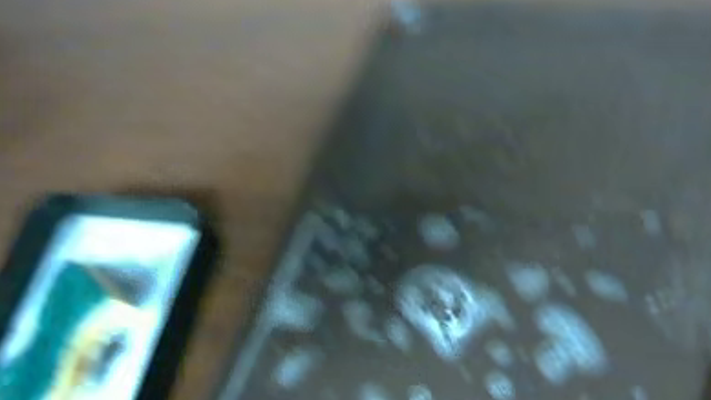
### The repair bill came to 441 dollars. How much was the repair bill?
The repair bill was 441 dollars.

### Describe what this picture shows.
A blurry view of a brown surface with a dark-edged item showing a bright picture on the left and a large dark, flat object with pale spots on the right.

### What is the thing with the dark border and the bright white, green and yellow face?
It looks like a phone or similar device with a picture on its front.

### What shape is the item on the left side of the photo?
It is a rectangle with rounded corners.

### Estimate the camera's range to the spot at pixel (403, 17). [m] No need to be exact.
0.52 m

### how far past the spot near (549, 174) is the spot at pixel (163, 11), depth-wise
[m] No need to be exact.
0.28 m

